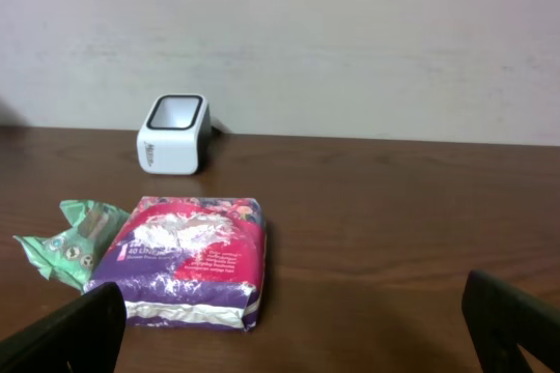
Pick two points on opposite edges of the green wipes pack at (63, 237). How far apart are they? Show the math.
Actual size ~ 7.8 cm
Opposite edges: (41, 273), (88, 200)
Apparent size = sqrt((88 - 41)**2 + (273 - 200)**2) = 87 px
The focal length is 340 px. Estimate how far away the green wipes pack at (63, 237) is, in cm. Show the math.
Depth = focal length * actual size / apparent size = 340 * 7.8 / 87 = 30.5 cm
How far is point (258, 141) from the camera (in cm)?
59.6
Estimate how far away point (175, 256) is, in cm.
26.4
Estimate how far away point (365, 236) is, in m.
0.375
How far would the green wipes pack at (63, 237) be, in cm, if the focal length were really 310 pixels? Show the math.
Depth = focal length * actual size / apparent size = 310 * 7.8 / 87 = 27.8 cm
